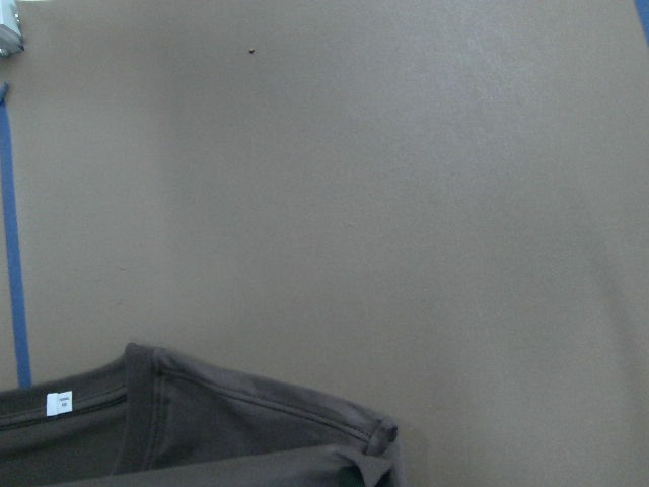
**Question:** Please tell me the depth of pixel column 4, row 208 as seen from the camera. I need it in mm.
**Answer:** Approximately 318 millimeters.

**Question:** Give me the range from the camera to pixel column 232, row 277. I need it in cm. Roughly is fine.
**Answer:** Roughly 28 centimeters.

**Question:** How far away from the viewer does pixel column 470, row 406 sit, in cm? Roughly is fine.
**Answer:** 24 centimeters or so.

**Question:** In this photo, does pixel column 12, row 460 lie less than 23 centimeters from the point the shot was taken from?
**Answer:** No

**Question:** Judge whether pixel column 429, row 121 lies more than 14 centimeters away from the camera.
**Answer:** Yes

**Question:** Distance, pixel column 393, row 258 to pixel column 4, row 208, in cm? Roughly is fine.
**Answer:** Roughly 26 centimeters.

